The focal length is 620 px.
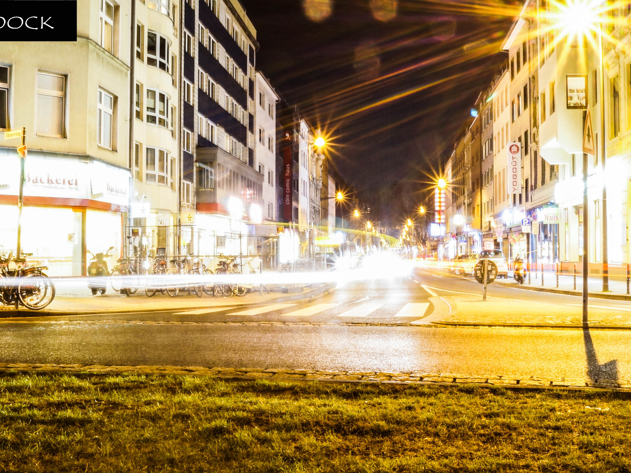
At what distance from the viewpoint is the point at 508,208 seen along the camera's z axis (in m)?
50.6

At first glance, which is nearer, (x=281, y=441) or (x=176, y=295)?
(x=281, y=441)

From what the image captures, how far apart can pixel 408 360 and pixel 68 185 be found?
1805 centimetres

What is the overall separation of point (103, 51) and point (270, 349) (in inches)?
739

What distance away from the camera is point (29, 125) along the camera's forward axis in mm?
21876

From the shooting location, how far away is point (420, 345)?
910cm

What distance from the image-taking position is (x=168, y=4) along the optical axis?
3195cm

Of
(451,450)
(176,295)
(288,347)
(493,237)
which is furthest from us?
(493,237)

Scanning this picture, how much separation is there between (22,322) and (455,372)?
9.41m

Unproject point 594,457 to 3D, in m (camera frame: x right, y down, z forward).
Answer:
(1.69, 1.34, 3.72)

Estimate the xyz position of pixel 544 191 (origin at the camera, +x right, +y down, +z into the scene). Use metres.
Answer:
(15.18, -3.00, 40.71)

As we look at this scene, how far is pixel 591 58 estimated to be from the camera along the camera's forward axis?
31.7 metres

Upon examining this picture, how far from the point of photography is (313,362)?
771 centimetres

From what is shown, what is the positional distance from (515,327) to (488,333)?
113 centimetres

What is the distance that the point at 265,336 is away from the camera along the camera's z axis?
401 inches

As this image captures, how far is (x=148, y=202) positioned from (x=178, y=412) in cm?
2157

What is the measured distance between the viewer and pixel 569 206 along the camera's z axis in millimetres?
34646

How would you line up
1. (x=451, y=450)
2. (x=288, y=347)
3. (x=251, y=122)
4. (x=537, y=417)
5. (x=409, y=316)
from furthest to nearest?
1. (x=251, y=122)
2. (x=409, y=316)
3. (x=288, y=347)
4. (x=537, y=417)
5. (x=451, y=450)

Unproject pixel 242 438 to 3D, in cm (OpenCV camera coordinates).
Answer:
(-48, 132, 409)

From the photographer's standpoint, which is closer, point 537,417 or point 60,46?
point 537,417

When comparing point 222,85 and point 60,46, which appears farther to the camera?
point 222,85

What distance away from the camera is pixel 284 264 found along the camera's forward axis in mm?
26777

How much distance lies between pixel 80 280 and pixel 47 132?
562 cm
